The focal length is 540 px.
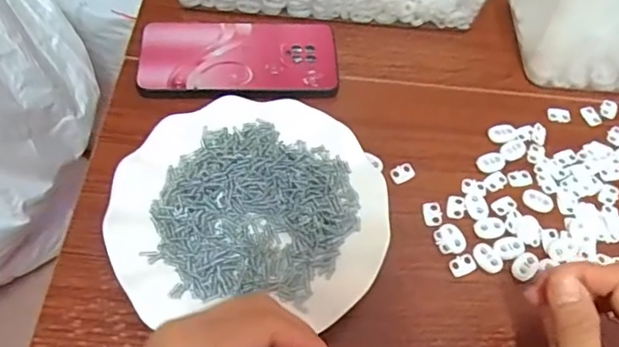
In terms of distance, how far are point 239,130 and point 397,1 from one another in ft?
0.637

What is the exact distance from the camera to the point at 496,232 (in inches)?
15.41

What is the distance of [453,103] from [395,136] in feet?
0.206

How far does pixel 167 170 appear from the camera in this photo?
390mm

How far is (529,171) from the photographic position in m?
0.426

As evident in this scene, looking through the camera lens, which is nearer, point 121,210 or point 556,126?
point 121,210

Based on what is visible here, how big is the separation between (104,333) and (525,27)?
1.386 ft

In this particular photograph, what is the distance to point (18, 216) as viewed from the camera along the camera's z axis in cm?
68.8

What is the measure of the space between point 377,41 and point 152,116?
0.215m

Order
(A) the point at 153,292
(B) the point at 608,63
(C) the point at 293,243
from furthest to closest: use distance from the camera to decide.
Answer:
1. (B) the point at 608,63
2. (C) the point at 293,243
3. (A) the point at 153,292

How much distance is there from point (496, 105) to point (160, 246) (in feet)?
0.971

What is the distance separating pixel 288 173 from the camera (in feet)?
1.290

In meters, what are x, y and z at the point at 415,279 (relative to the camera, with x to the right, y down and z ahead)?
(0.073, 0.073, 0.374)

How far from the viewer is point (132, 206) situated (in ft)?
1.204

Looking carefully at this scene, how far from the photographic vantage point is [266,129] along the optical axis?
0.409 metres

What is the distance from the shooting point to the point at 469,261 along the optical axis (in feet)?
1.247

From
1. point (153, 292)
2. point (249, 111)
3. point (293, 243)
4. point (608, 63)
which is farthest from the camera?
point (608, 63)

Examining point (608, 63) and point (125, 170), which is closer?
point (125, 170)

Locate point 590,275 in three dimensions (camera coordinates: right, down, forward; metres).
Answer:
(0.155, 0.056, 0.297)

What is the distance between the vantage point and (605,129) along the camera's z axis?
0.454 metres

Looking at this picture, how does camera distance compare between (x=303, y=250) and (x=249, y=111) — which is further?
(x=249, y=111)

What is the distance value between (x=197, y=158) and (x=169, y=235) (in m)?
0.060

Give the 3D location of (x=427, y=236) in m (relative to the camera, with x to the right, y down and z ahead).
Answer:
(0.085, 0.045, 0.390)
